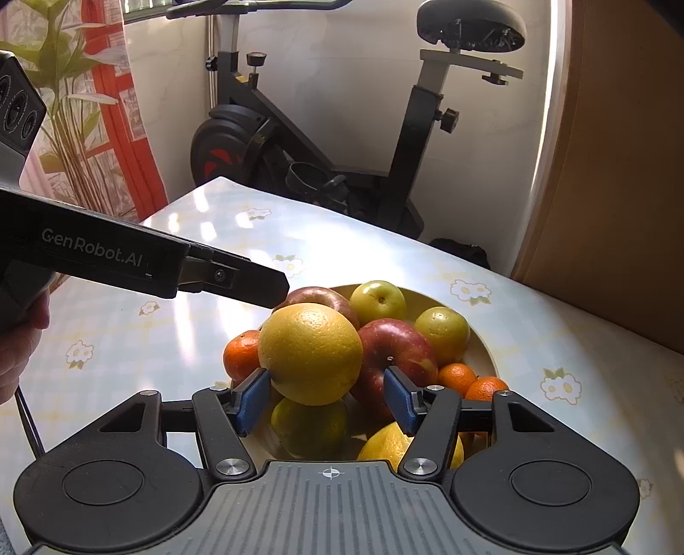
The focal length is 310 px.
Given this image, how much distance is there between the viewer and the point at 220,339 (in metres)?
0.29

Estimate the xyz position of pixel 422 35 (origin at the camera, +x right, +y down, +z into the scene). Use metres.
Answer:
(0.161, -0.449, 0.387)

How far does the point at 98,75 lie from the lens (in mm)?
467

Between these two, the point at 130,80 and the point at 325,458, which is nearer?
the point at 325,458

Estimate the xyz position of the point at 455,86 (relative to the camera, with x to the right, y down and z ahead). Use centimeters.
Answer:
(35.8, -59.6, 69.4)

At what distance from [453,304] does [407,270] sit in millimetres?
68

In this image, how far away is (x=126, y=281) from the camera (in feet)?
0.27

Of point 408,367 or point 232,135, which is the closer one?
point 408,367

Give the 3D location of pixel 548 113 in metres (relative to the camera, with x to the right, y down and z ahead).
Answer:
(0.390, -0.329, 0.390)

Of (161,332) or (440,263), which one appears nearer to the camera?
(161,332)

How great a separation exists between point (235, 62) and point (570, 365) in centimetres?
100.8

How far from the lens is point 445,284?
32.3 cm

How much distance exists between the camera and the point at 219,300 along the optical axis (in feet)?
1.06

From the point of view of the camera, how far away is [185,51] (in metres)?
0.86

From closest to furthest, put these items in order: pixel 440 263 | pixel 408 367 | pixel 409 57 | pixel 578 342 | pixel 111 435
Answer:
pixel 111 435 < pixel 408 367 < pixel 578 342 < pixel 440 263 < pixel 409 57

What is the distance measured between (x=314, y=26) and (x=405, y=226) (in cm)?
73.5

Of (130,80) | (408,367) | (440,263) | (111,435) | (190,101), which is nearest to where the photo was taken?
(111,435)

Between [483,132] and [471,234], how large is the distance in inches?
13.67

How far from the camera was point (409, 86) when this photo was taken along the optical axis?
769mm

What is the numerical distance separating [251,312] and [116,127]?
69.1 centimetres

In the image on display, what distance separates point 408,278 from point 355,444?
189mm

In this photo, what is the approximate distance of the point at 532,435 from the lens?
59mm

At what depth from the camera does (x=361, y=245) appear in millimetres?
378
